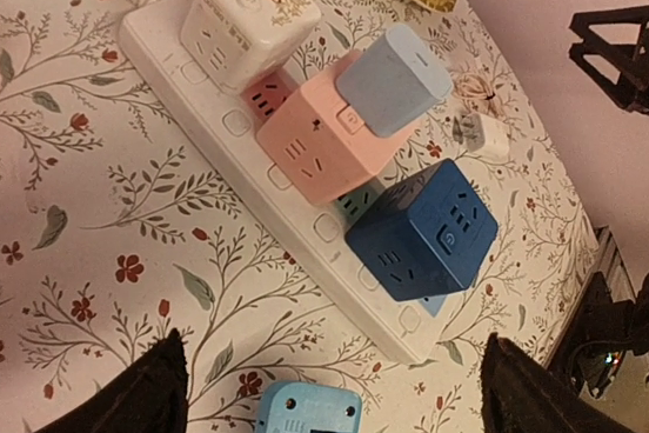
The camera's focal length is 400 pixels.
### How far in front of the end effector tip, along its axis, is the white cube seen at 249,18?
approx. 0.143 m

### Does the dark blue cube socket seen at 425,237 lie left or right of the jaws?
right

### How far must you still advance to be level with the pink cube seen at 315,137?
approx. 0.126 m

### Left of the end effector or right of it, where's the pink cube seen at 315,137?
left

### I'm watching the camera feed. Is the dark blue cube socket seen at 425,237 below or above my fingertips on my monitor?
above

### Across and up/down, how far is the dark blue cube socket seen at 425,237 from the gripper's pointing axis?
0.046 m right, then 0.034 m down

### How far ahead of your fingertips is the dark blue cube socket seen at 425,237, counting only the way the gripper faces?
approx. 0.101 m

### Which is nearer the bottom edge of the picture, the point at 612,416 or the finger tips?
the point at 612,416

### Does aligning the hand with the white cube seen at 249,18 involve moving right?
no

